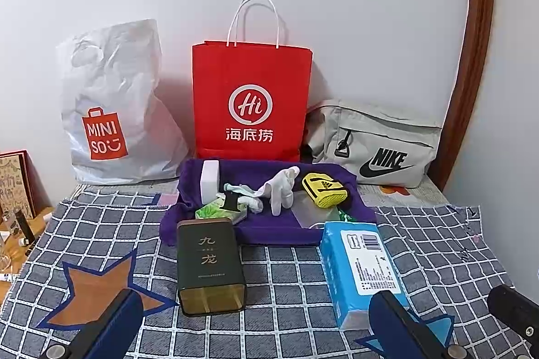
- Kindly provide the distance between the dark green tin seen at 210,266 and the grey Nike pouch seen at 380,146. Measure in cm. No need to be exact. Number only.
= 46
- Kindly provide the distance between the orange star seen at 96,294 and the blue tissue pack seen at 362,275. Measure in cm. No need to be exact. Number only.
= 36
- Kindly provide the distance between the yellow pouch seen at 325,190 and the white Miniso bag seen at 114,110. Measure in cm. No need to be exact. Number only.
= 40
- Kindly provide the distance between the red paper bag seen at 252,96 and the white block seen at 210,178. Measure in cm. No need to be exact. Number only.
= 18
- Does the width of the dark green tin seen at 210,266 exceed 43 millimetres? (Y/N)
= Y
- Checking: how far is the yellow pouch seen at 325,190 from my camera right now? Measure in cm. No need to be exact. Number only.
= 50
